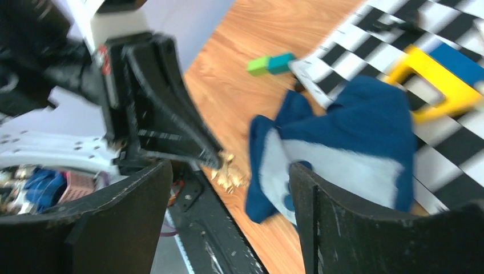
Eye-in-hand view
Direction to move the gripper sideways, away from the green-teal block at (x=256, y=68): left.
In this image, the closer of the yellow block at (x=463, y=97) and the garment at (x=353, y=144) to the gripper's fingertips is the garment.
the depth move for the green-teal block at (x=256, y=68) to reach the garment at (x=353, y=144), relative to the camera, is closer
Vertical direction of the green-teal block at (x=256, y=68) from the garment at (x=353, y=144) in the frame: up
